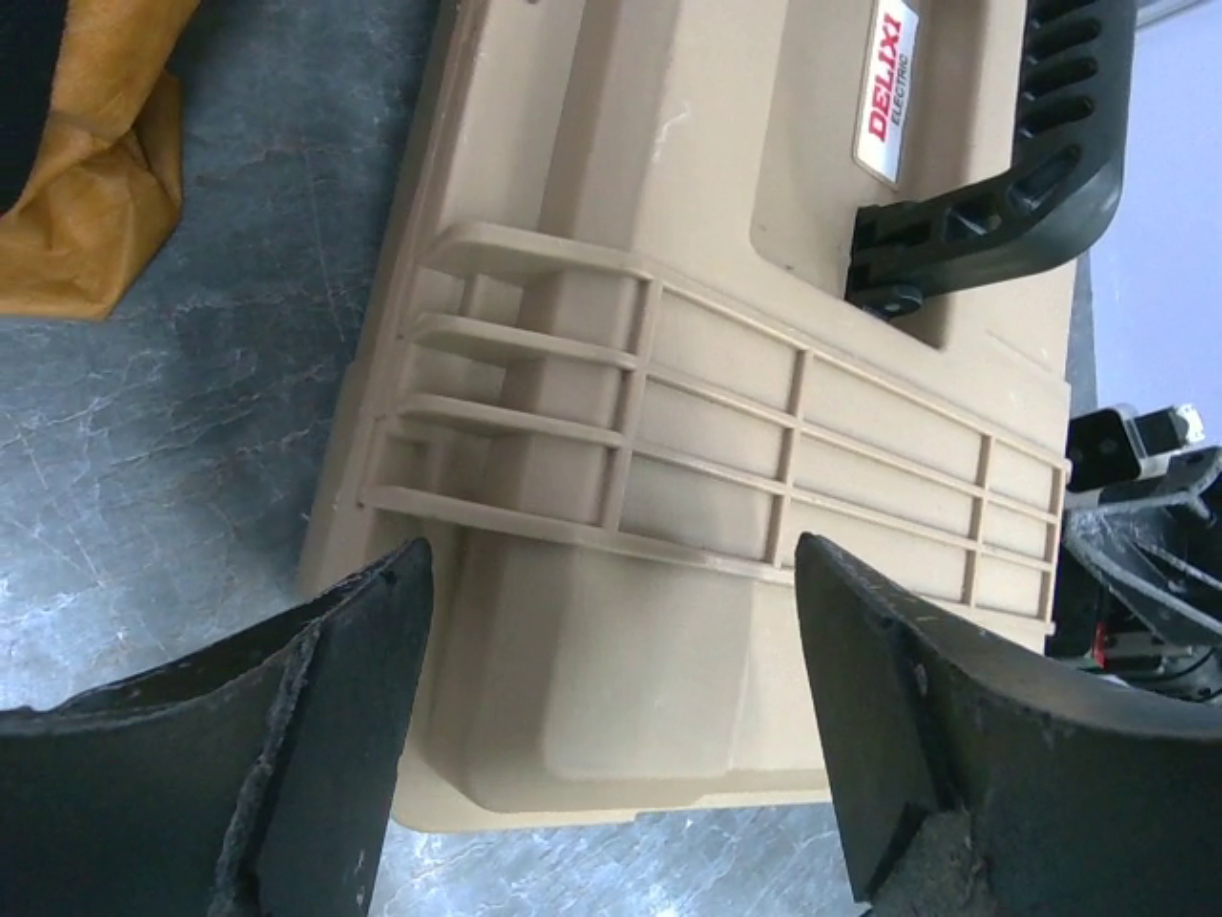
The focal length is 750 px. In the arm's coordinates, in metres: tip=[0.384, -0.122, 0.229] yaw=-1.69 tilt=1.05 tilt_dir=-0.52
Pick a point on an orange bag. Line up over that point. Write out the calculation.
Orange bag: pixel (100, 205)
Spot straight below the gripper: (606, 558)
Offset right in the picture ~ -0.091 m
Offset up in the picture ~ 0.117 m
Picture right, in the arm's axes = (cos(yaw), sin(yaw)) = (cos(-1.69), sin(-1.69)) = (-0.119, -0.993)
Picture up, in the arm's axes = (-sin(yaw), cos(yaw)) = (0.993, -0.119)
Move = offset right * picture right + offset up * picture up = -0.091 * (-0.119, -0.993) + 0.117 * (0.993, -0.119) = (0.127, 0.076) m
Goal = tip + move = (0.384, -0.122) + (0.127, 0.076) = (0.511, -0.046) m
Length of the move = sqrt(0.127**2 + 0.076**2) = 0.148 m
Already lined up (within 0.02 m)? 0.148 >= 0.02, so no
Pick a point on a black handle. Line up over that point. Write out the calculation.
Black handle: pixel (1024, 220)
Spot straight below the gripper: (606, 558)
Offset right in the picture ~ 0.105 m
Offset up in the picture ~ 0.081 m
Picture right, in the arm's axes = (cos(yaw), sin(yaw)) = (cos(-1.69), sin(-1.69)) = (-0.119, -0.993)
Picture up, in the arm's axes = (-sin(yaw), cos(yaw)) = (0.993, -0.119)
Move = offset right * picture right + offset up * picture up = 0.105 * (-0.119, -0.993) + 0.081 * (0.993, -0.119) = (0.068, -0.114) m
Goal = tip + move = (0.384, -0.122) + (0.068, -0.114) = (0.452, -0.236) m
Length of the move = sqrt(0.068**2 + (-0.114)**2) = 0.133 m
Already lined up (within 0.02 m)? 0.133 >= 0.02, so no
